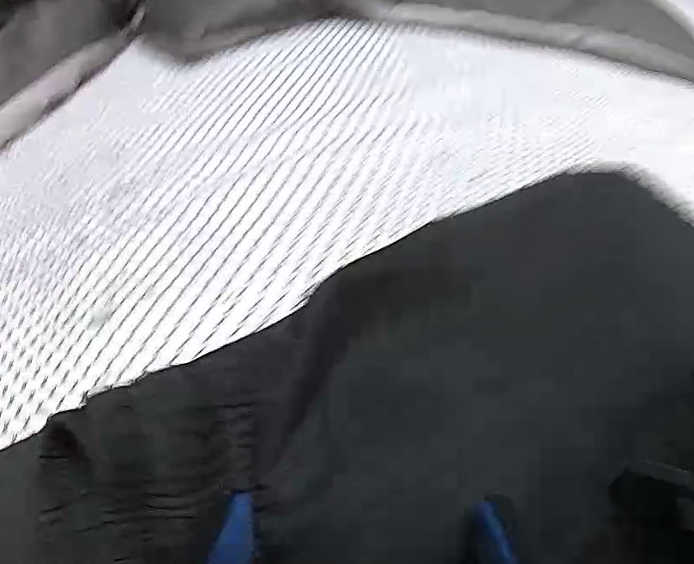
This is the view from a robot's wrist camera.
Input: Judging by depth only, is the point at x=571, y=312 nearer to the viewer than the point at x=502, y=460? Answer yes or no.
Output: No.
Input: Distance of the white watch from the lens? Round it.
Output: I can't see the white watch here.
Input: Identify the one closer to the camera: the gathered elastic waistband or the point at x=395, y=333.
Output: The gathered elastic waistband.
